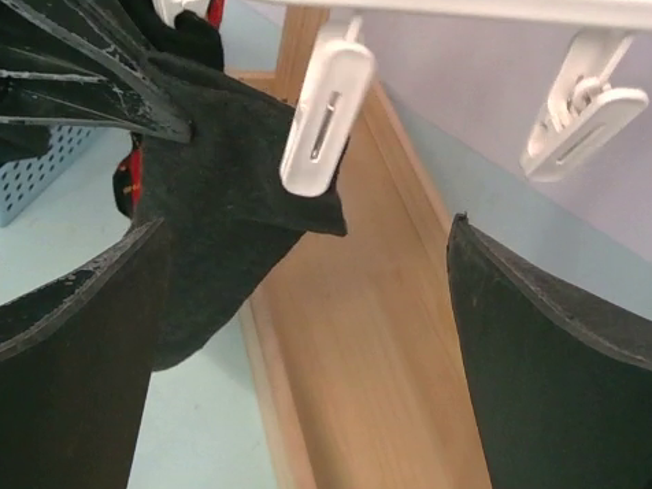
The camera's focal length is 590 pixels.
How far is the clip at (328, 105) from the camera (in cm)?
17.1
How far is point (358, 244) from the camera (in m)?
0.646
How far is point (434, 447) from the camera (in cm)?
51.6
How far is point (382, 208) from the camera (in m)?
0.687
